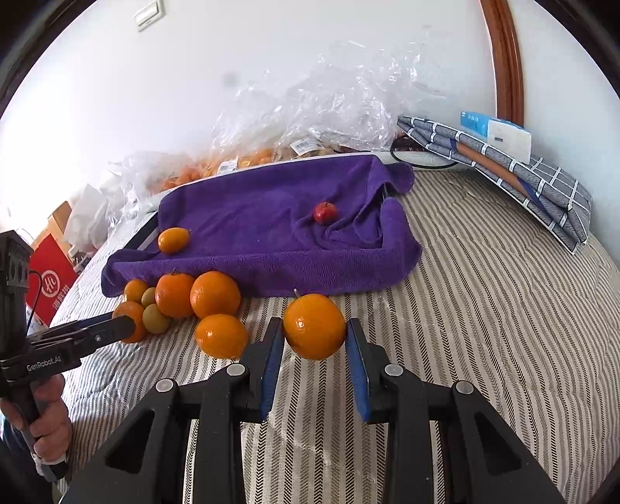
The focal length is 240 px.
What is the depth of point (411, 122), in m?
0.30
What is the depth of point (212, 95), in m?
0.39
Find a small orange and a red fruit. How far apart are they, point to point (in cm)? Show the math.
Small orange: at (315, 327), depth: about 10.5 cm
Red fruit: at (324, 212), depth: about 23.1 cm
Offset across the image: about 8.0 cm
Depth offset = 23.1 - 10.5 = 12.6 cm
Distance = sqrt(offset across the image^2 + depth offset^2) = sqrt(8.0^2 + 12.6^2) = 14.9 cm
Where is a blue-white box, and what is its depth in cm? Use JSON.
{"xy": [500, 131], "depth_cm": 23.4}
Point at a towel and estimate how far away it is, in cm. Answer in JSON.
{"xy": [263, 232], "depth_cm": 25.2}
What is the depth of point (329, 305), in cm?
11.4
